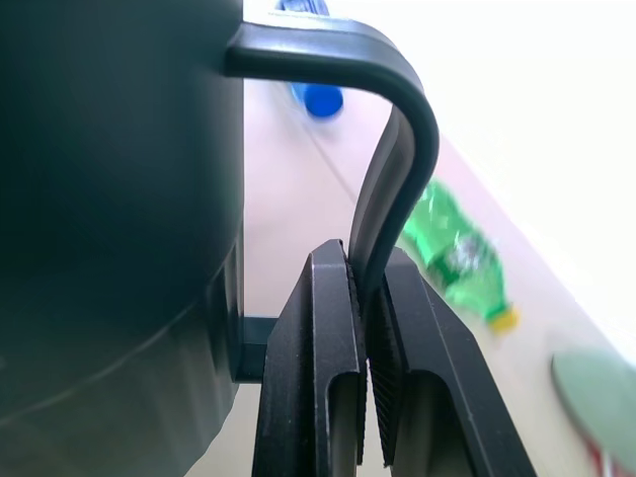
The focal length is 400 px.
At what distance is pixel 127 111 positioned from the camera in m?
0.051

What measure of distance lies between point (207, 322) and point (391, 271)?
35 mm

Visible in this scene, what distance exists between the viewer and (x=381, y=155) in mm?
69

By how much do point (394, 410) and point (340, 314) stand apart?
0.017 meters

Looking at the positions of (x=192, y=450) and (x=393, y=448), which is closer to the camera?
(x=393, y=448)

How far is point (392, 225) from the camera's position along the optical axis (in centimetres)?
6.4

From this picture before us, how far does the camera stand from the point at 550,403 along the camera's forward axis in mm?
392

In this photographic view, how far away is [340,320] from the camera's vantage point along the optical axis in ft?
0.215

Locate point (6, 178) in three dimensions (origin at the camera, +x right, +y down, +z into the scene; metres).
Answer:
(-0.042, -0.008, 0.052)

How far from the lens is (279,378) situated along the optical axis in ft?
0.194

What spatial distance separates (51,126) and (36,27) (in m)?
0.010

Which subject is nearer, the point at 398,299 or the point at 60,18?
the point at 60,18

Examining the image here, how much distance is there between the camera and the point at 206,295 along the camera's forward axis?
0.071m

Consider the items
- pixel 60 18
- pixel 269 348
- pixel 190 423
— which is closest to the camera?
pixel 60 18

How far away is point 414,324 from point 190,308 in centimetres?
3.8

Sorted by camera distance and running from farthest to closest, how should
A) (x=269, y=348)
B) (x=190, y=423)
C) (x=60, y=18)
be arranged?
(x=190, y=423), (x=269, y=348), (x=60, y=18)

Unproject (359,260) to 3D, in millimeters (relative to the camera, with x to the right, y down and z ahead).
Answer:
(8, 4, 74)

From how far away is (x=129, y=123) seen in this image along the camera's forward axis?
0.170 feet

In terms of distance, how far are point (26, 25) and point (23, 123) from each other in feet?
0.034

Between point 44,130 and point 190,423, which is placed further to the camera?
point 190,423

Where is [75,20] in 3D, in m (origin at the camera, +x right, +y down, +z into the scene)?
(-0.027, -0.024, 0.044)

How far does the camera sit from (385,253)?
6.8 cm

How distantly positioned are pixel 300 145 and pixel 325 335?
373 millimetres
